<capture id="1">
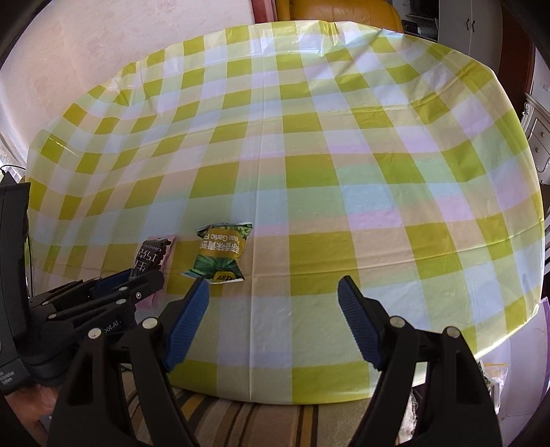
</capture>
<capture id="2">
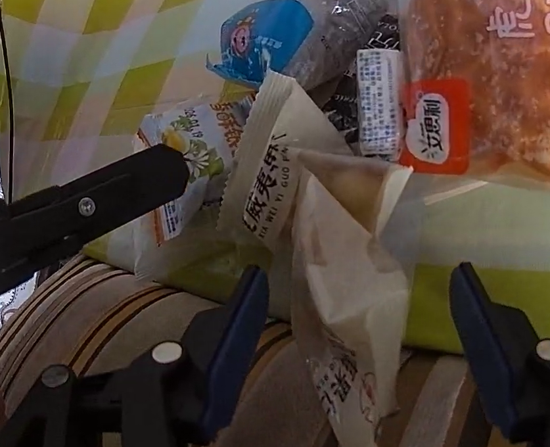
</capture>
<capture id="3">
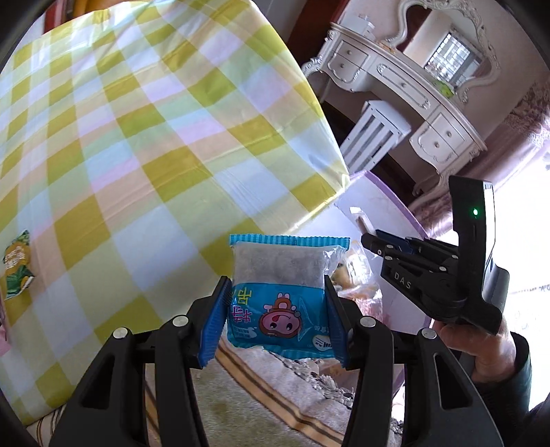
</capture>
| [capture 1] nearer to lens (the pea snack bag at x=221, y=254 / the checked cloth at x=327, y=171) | pea snack bag |
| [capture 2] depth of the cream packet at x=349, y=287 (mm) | 92 |
